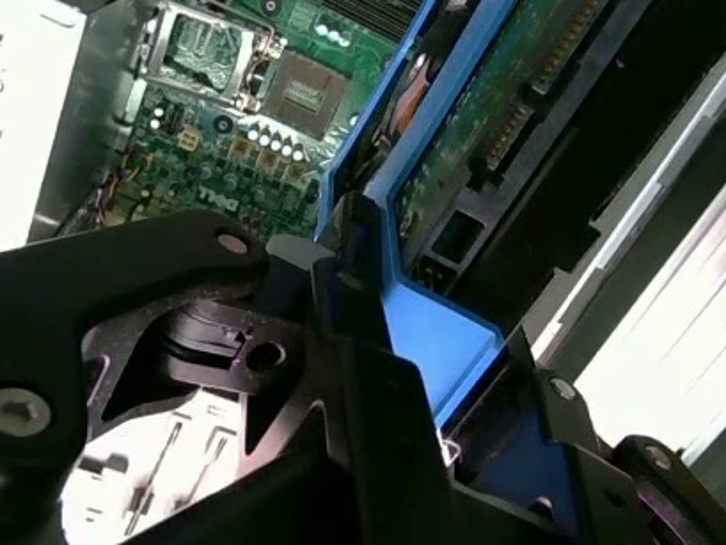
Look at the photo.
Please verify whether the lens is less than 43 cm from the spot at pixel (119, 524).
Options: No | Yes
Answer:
No
